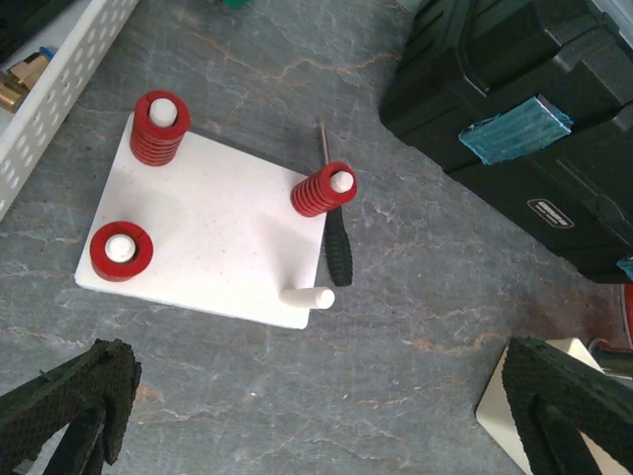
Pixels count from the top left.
the spot at (412, 412) distance to camera: 34.6 centimetres
camera depth of the white plate seen at (219, 237): 28.1 centimetres
distance from camera to the spot at (289, 50): 35.0 centimetres
distance from camera to the spot at (521, 212): 42.9 centimetres
the spot at (87, 83) camera distance: 26.7 centimetres
farther from camera (the spot at (546, 104) vs the spot at (422, 452)): The spot at (422, 452)
Euclidean distance the white plate seen at (219, 237) to the spot at (87, 83): 14.1 centimetres
